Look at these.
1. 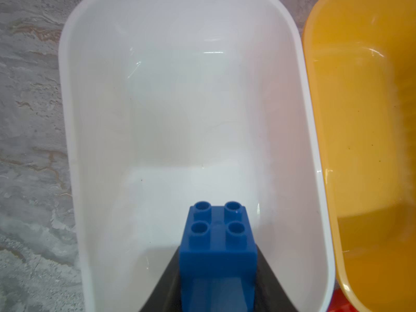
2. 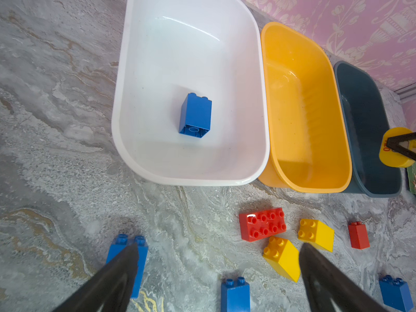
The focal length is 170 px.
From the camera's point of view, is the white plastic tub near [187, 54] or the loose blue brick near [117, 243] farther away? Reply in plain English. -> Between the loose blue brick near [117, 243] and the white plastic tub near [187, 54], the one lying at greater depth is the white plastic tub.
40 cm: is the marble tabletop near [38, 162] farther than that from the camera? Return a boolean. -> false
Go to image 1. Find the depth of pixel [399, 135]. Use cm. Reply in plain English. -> By my estimate, pixel [399, 135] is 19.0 cm from the camera.
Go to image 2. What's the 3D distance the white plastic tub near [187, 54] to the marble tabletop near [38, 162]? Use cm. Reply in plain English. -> Measured point to point, the white plastic tub near [187, 54] and the marble tabletop near [38, 162] are 21.4 cm apart.
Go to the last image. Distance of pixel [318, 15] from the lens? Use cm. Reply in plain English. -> Pixel [318, 15] appears at a camera distance of 38.5 cm.
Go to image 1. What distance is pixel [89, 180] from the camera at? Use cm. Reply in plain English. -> Seen from the camera, pixel [89, 180] lies at a depth of 11.8 cm.
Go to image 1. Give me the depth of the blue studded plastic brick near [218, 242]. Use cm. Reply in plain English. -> From where the picture was taken, the blue studded plastic brick near [218, 242] is about 7.4 cm away.
